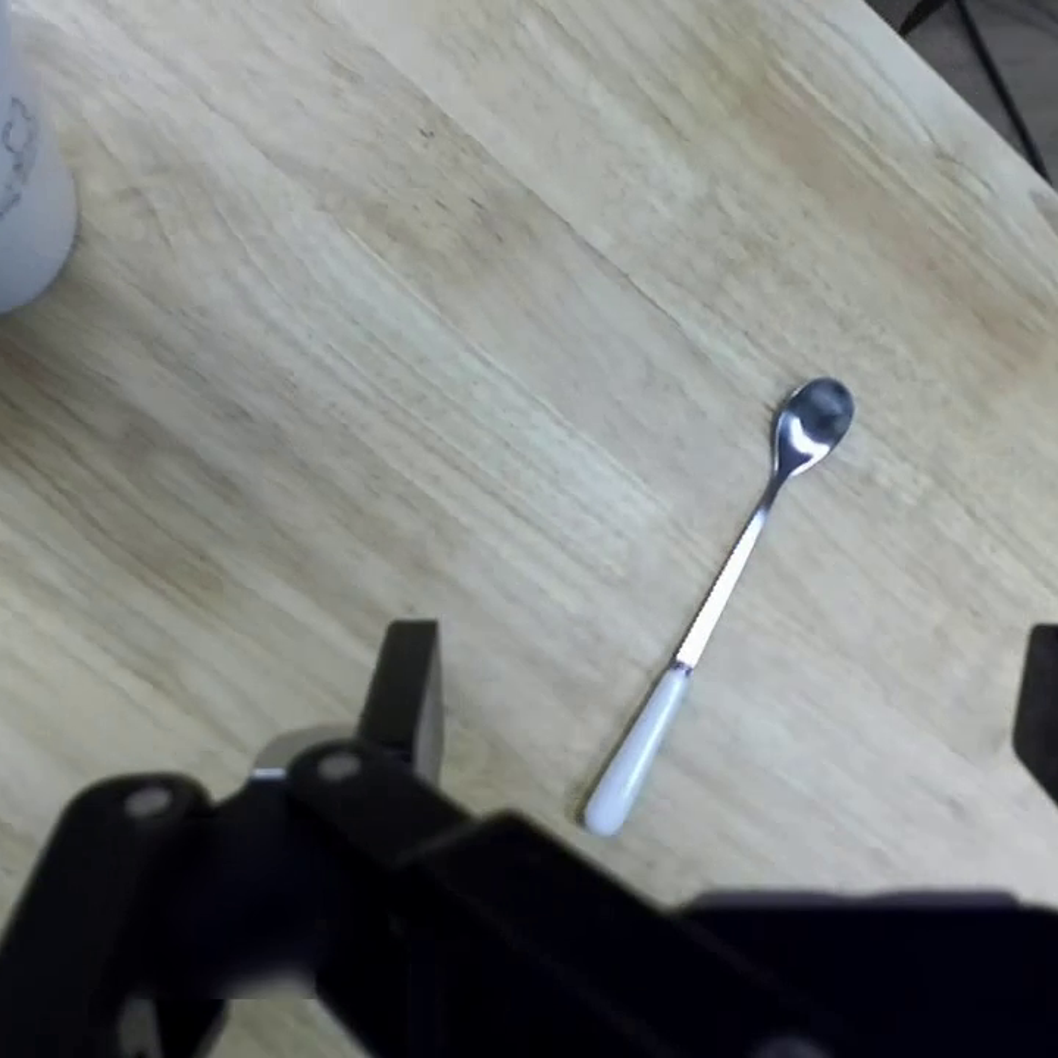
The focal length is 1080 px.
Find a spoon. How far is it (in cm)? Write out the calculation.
Position in the image: (719, 595)
Endpoints: (582, 824), (835, 380)
Apparent span = sqrt((835 - 582)^2 + (824 - 380)^2) = 511 px
Actual span: about 17.9 cm
Distance = focal length * actual span / apparent span = 1080 * 17.9 / 511 = 37.8 cm
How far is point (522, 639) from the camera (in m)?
0.362
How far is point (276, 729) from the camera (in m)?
0.346
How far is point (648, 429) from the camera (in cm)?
37.1
